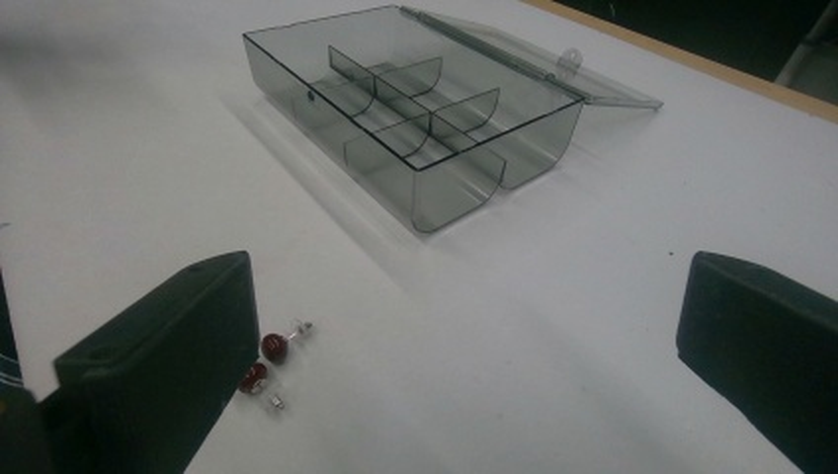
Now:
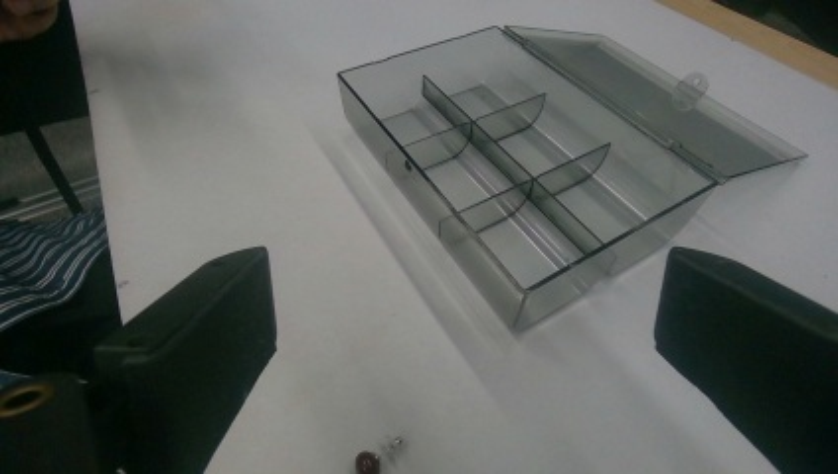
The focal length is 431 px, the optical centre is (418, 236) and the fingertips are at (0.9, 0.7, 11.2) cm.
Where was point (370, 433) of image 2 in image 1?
[278, 321]
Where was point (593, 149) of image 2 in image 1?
[484, 92]
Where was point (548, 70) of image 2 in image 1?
[441, 36]
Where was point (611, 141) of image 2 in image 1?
[499, 86]
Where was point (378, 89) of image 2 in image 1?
[285, 55]
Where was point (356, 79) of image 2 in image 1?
[263, 40]
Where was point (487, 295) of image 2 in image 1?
[392, 207]
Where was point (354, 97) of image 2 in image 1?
[259, 49]
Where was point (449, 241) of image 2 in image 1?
[359, 170]
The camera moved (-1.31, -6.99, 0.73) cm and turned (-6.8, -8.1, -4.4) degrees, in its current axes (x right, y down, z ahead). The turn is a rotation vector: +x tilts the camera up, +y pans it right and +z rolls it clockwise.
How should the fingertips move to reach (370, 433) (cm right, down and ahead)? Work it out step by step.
Match in image 1: (278, 321)
Lens distortion: small
Without the rotation = (278, 321) rotated by (6.8, 8.1, 4.4) degrees = (341, 259)
Parallax in y = 259 − 433 = -174 px
Pixels from centre = 259 − 236 = 23 px
Depth = (focal length × move down − pixels from centre × move ahead) ÷ parallax = (431 × (-6.99) − 23 × 0.73) ÷ (-174) = (-3012.69 − 16.79) ÷ (-174) = -3029.48 ÷ (-174) = 17.4 cm
Right of the camera = (x − centre x) × depth ÷ focal length = (370 − 418) × 17.4 ÷ 431 = -1.9 cm
Down from the camera = (y − centre y) × depth ÷ focal length = (433 − 236) × 17.4 ÷ 431 = 8.0 cm
From the fingertips = (right, down, depth) − fingertips = (-1.9, 8.0, 17.4) − (0.9, 0.7, 11.2) = (-2.8, 7.3, 6.2) cm
If I closed now, would that point be between the fingertips? no
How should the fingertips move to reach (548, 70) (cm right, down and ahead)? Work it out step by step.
Match in image 1: (441, 36)
Lens distortion: small
Without the rotation = (441, 36) rotated by (6.8, 8.1, 4.4) degrees = (526, -30)
Parallax in y = -30 − 70 = -100 px
Pixels from centre = -30 − 236 = -266 px
Depth = (focal length × move down − pixels from centre × move ahead) ÷ parallax = (431 × (-6.99) − (-266) × 0.73) ÷ (-100) = (-3012.69 − (-194.18)) ÷ (-100) = -2818.51 ÷ (-100) = 28.2 cm
Right of the camera ≈ 8.6 cm
Down from the camera ≈ -11.0 cm
From the fingertips = (right, down, depth) − fingertips = (8.6, -11.0, 28.2) − (0.9, 0.7, 11.2) = (7.7, -11.7, 17.0) cm
If I closed now, would that point be between the fingertips? no
